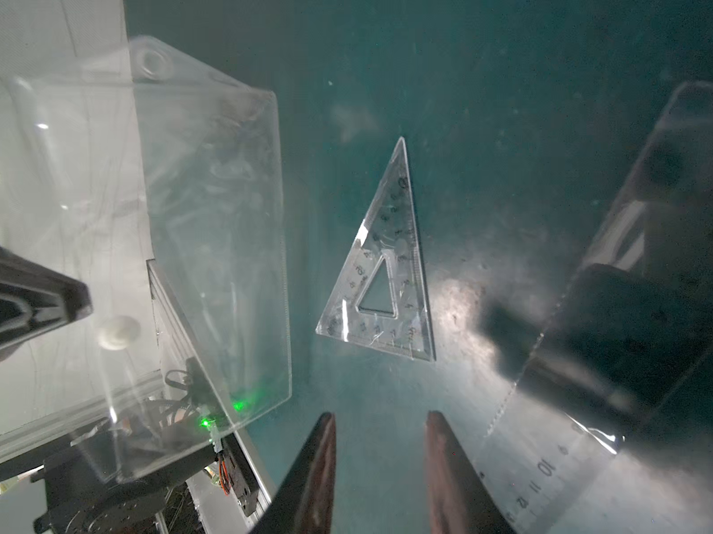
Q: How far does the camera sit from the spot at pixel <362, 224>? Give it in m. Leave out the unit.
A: 0.140
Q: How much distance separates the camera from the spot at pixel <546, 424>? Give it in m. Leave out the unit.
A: 0.096
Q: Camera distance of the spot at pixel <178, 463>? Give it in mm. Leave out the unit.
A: 346
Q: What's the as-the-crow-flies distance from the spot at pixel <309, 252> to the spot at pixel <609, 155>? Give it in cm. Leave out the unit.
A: 14.0
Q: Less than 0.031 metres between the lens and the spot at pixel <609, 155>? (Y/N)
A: N
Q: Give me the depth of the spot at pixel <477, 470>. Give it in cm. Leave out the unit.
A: 11.9
